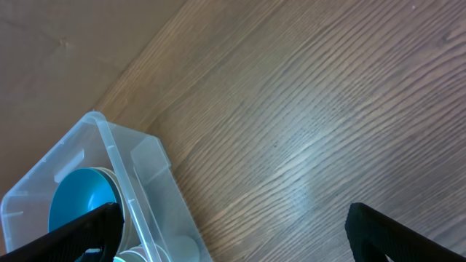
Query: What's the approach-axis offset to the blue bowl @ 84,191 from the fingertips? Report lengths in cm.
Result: ~27.3 centimetres.
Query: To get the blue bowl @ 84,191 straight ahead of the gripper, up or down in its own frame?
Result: Down.
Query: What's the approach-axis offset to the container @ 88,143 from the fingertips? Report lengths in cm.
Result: ~27.5 centimetres.
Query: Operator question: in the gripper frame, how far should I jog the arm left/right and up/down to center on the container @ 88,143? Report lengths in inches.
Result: 9.5 inches to the left; 4.4 inches down.
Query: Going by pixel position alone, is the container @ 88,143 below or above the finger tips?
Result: Above.
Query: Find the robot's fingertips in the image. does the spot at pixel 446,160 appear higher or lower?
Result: Higher.
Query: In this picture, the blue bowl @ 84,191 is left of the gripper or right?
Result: Left.
